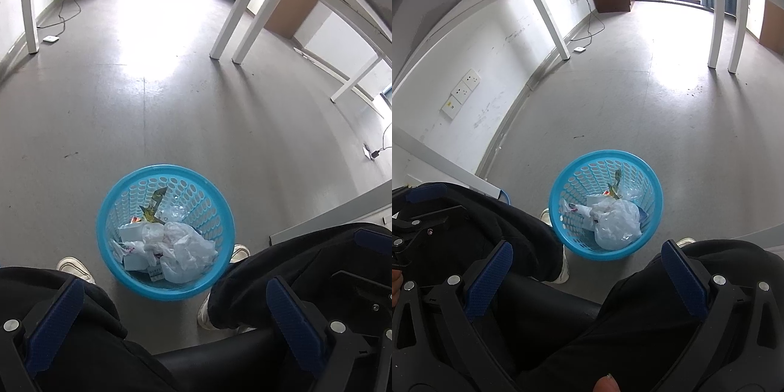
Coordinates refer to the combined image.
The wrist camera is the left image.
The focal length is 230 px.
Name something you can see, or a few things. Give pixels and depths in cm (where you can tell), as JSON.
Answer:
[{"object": "green-yellow wrapper", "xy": [156, 204], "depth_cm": 53.2}, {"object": "blue plastic mesh wastebasket", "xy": [112, 213]}]

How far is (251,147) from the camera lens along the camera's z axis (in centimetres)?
92.0

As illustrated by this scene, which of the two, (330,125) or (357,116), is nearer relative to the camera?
(330,125)

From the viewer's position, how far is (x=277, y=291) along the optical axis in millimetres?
99

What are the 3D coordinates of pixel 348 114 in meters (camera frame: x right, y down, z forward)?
(1.392, -0.769, 1.624)

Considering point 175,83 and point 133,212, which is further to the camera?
point 175,83

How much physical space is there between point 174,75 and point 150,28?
0.539 meters

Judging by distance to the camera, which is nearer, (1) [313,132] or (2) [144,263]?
(2) [144,263]

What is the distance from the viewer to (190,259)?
41.8 centimetres

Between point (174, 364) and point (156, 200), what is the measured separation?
38.3 cm

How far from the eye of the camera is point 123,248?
38.9 centimetres

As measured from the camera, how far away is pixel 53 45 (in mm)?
827

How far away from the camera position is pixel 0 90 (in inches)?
24.94

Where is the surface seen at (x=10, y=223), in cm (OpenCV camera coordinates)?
(-54.0, 6.7, 49.6)

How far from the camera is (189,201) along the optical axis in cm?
53.1

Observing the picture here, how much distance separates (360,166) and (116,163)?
5.153 ft

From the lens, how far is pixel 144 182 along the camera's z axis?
0.458 metres

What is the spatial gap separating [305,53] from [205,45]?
142.7 centimetres
